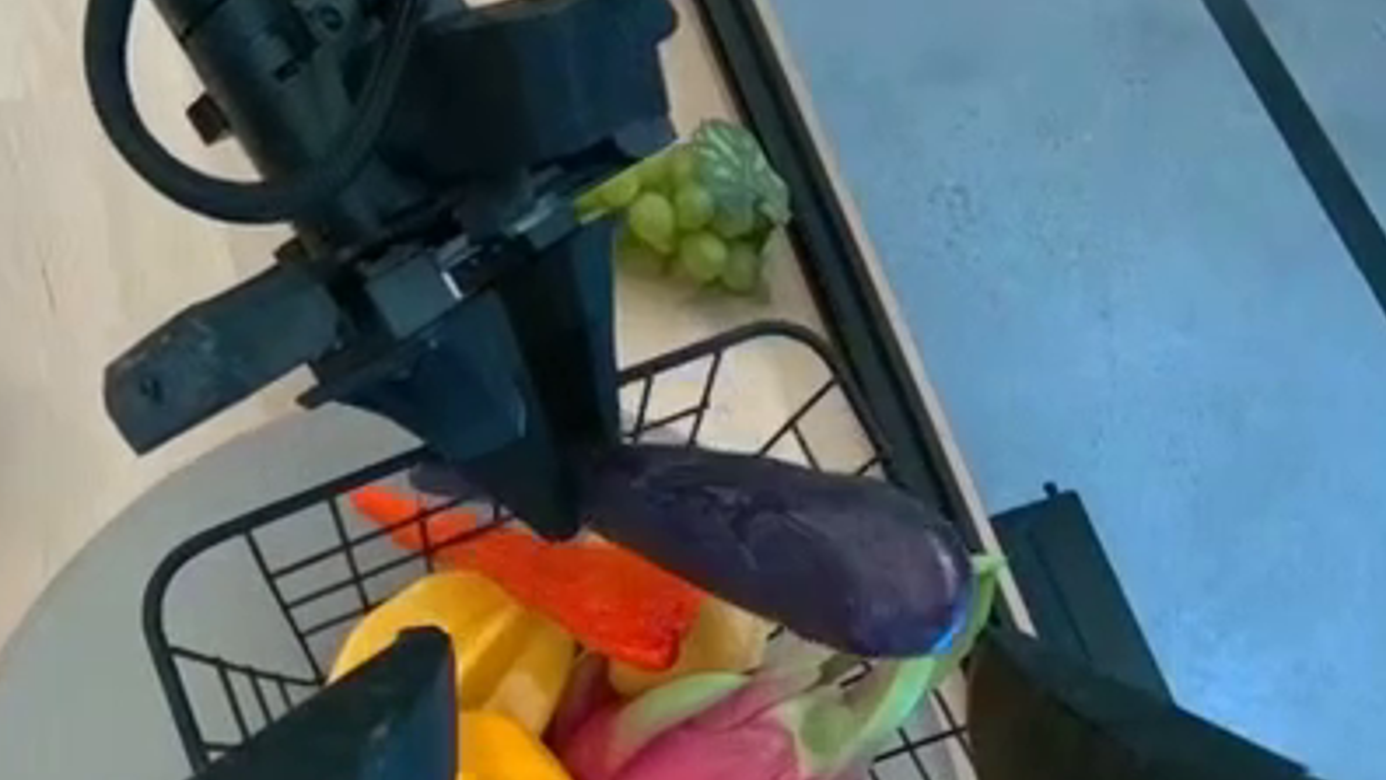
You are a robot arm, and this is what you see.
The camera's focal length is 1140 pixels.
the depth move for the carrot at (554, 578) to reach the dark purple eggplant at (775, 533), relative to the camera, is closer
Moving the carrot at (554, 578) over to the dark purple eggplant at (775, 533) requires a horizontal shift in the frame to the right.
